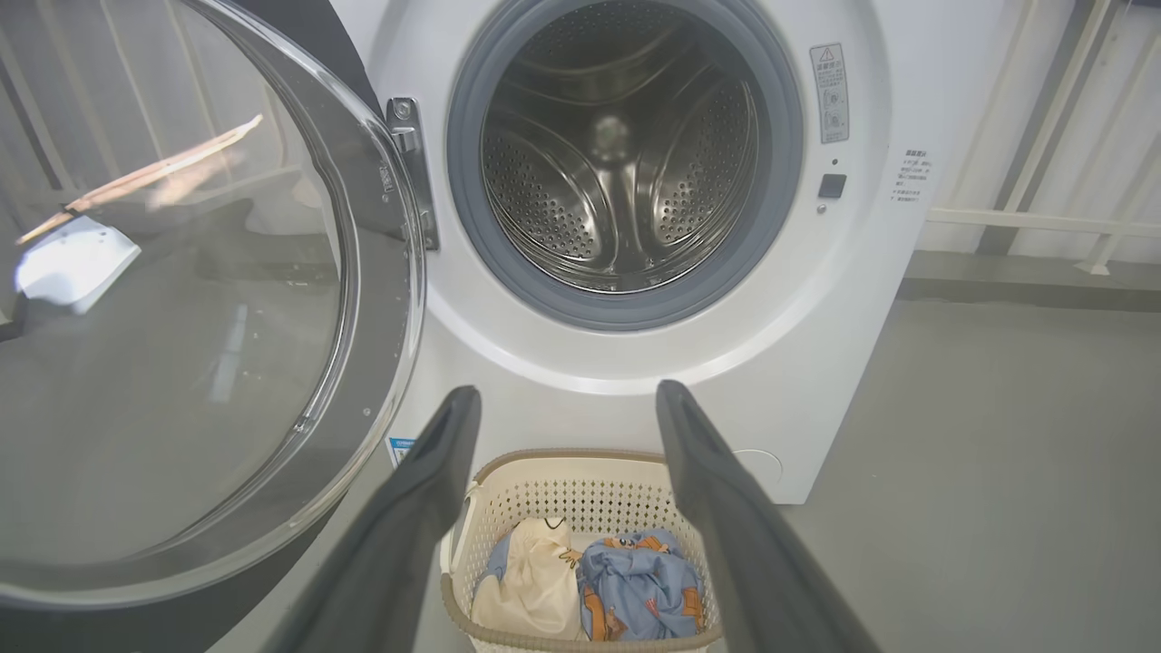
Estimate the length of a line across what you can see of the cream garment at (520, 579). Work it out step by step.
Actual size ≈ 10.3 cm
Opposite edges: (482, 579), (576, 579)
Size in the image = 576 - 482 = 94 px
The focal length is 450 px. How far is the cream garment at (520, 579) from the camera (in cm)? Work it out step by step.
Depth = focal length × actual size / size in the image = 450 × 10.3 / 94 = 49.3 cm
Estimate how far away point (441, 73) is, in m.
0.377
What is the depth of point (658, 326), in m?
0.515
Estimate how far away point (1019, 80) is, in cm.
108.1
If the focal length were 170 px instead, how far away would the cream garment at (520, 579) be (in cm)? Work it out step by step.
Depth = focal length × actual size / size in the image = 170 × 10.3 / 94 = 18.6 cm
